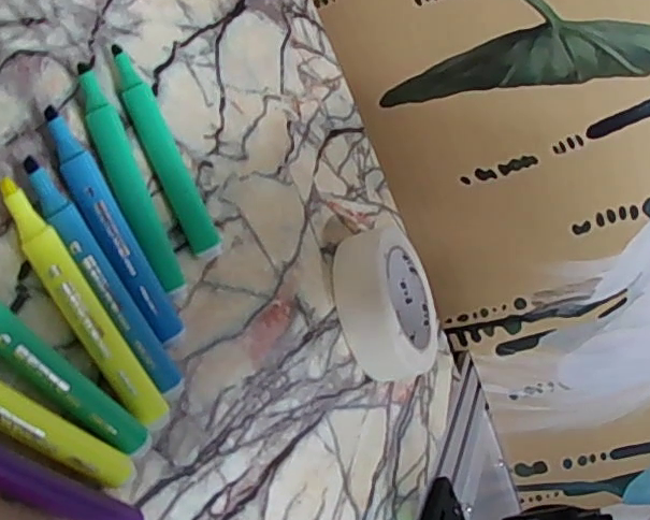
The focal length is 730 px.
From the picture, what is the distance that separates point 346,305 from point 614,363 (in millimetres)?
397

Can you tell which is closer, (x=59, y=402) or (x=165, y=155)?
(x=59, y=402)

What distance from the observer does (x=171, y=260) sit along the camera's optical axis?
0.33 metres

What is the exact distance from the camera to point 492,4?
2.162ft

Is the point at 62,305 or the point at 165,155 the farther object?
the point at 165,155

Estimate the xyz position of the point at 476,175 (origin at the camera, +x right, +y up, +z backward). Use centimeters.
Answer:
(15.4, 8.7, -72.4)

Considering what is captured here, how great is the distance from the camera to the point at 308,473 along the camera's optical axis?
0.41 meters

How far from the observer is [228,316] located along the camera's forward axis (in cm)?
38.8

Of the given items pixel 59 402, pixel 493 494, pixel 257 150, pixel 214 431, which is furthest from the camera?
pixel 493 494

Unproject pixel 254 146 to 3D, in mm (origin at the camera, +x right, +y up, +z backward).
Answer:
(-47, 75, -468)

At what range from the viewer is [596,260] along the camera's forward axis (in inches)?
28.21

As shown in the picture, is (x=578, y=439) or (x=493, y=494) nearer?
(x=493, y=494)

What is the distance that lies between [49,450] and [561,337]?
62.9 centimetres

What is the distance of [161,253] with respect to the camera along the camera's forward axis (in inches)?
12.92

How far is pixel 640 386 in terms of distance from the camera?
2.456 ft

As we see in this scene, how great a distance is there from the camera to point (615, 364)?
748 millimetres

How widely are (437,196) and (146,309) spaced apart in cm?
48.1

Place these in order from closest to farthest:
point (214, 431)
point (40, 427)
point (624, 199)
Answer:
1. point (40, 427)
2. point (214, 431)
3. point (624, 199)

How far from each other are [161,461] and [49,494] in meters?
0.08

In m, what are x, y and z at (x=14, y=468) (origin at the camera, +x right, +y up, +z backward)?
(-0.106, -0.069, -0.219)

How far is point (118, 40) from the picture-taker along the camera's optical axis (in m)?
0.36

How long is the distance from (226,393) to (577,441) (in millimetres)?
571

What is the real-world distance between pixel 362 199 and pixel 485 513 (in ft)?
1.14
